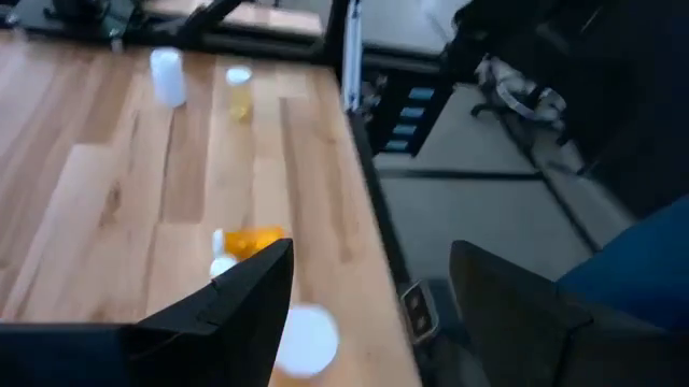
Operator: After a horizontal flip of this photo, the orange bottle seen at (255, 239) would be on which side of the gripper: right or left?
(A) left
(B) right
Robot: (B)
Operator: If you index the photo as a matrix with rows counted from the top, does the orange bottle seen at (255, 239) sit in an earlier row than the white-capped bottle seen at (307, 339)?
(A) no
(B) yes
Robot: (B)
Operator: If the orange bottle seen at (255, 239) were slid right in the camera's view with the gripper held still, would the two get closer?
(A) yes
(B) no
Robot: (A)
